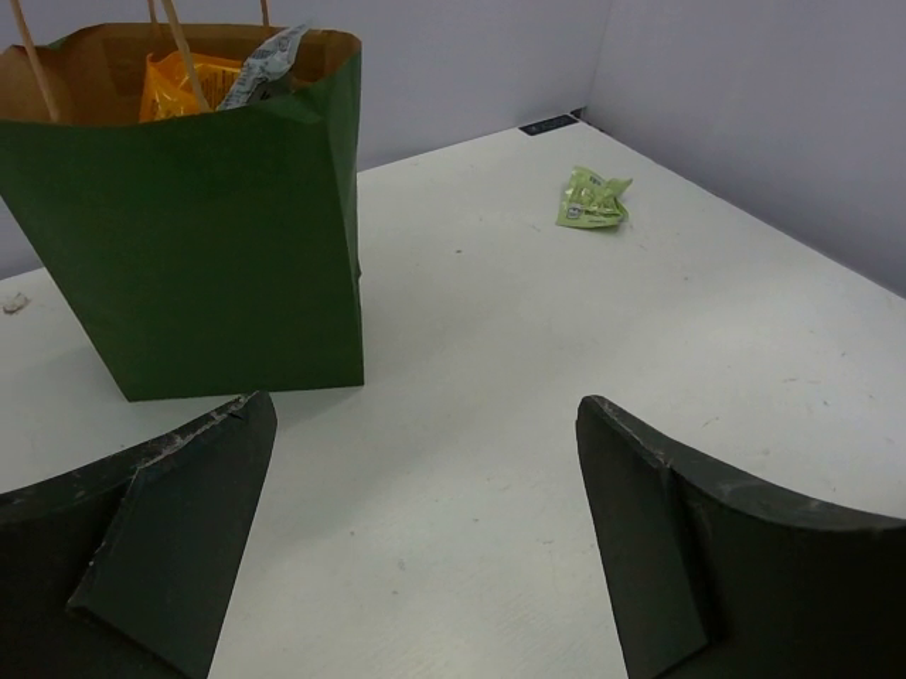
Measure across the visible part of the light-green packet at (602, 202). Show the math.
Real size ≈ 8.0 cm
Endpoints: (564, 194), (625, 208)
Size in the image = √((625 − 564)² + (208 − 194)²) = 63 px
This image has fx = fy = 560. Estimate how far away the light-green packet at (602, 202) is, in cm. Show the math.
Depth = focal length × real size ÷ size in the image = 560 × 8.0 ÷ 63 = 71.1 cm
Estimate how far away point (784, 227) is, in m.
0.76
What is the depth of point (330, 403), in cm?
49.7
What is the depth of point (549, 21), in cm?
80.6
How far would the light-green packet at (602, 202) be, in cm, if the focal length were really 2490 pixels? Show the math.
Depth = focal length × real size ÷ size in the image = 2490 × 8.0 ÷ 63 = 316.2 cm
